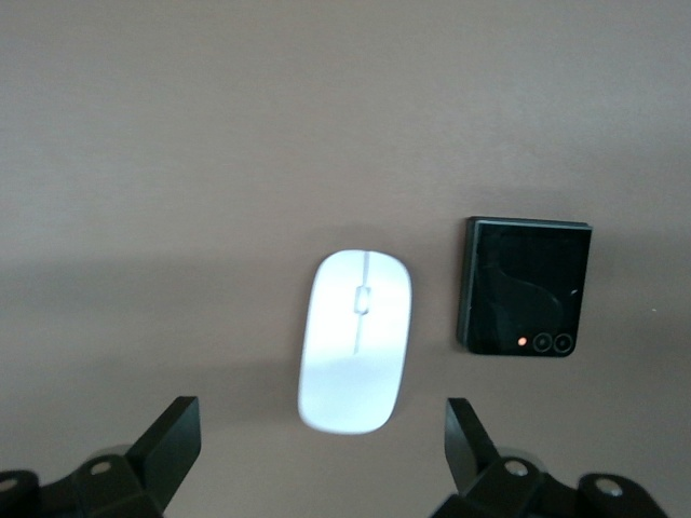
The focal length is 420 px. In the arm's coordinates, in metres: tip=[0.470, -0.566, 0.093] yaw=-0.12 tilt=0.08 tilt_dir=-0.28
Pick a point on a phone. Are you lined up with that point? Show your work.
Phone: pixel (526, 284)
Spot straight below the gripper: (321, 362)
Gap right in the picture ≈ 0.122 m
Gap up in the picture ≈ 0.040 m
Picture right, in the arm's axes = (cos(yaw), sin(yaw)) = (cos(-0.12), sin(-0.12)) = (0.993, -0.120)
Picture up, in the arm's axes = (-sin(yaw), cos(yaw)) = (0.120, 0.993)
Move = gap right × picture right + gap up × picture up = 0.122 × (0.993, -0.120) + 0.040 × (0.120, 0.993) = (0.126, 0.025) m
Goal = tip + move = (0.470, -0.566) + (0.126, 0.025) = (0.596, -0.541) m
Length of the move = √(0.126² + 0.025²) = 0.128 m
Lined up (within 0.02 m)? 0.128 ≥ 0.02, so no
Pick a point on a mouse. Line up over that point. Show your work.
Mouse: pixel (355, 339)
Spot straight below the gripper: (321, 362)
Gap right in the picture ≈ 0.020 m
Gap up in the picture ≈ 0.013 m
Picture right, in the arm's axes = (cos(yaw), sin(yaw)) = (cos(-0.12), sin(-0.12)) = (0.993, -0.120)
Picture up, in the arm's axes = (-sin(yaw), cos(yaw)) = (0.120, 0.993)
Move = gap right × picture right + gap up × picture up = 0.020 × (0.993, -0.120) + 0.013 × (0.120, 0.993) = (0.021, 0.011) m
Goal = tip + move = (0.470, -0.566) + (0.021, 0.011) = (0.491, -0.555) m
Length of the move = √(0.021² + 0.011²) = 0.024 m
Lined up to begin with (within 0.02 m)? 0.024 ≥ 0.02, so no
